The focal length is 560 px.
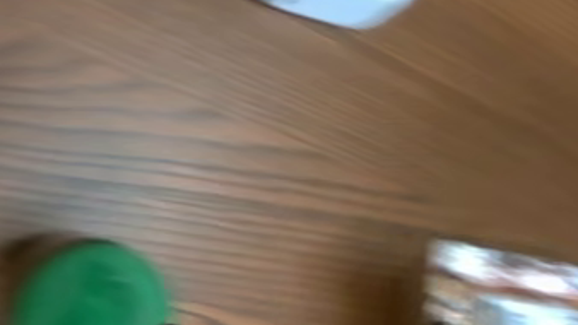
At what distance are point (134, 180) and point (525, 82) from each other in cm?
36.9

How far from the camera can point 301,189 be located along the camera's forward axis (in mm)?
381

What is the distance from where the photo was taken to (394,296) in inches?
16.32

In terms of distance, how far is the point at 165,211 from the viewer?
332 mm

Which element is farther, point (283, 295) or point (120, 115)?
point (283, 295)

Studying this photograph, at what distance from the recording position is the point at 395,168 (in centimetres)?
42.5

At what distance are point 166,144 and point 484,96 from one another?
0.287 m

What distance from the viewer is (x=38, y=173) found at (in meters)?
0.298

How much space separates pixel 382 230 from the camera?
16.29 inches

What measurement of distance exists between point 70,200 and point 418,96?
10.70 inches

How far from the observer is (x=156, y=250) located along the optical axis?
12.88 inches

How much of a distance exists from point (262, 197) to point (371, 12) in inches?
5.70

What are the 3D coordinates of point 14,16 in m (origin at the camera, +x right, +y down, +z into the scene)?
(-0.150, -0.080, 0.298)

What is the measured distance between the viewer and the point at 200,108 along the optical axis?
0.349 meters

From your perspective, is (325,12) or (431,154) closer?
(325,12)

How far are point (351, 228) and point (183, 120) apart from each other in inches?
5.64

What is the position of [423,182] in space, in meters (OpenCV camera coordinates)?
(0.105, 0.015, 0.438)

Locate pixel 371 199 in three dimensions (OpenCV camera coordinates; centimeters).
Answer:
(6.1, 2.7, 41.1)

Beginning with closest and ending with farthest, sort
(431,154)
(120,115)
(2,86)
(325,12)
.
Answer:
(2,86), (120,115), (325,12), (431,154)

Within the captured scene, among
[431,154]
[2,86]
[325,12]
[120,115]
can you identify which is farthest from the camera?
[431,154]

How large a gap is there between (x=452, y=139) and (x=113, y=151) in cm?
27.3

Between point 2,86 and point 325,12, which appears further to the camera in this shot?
point 325,12

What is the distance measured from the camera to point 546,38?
530 mm
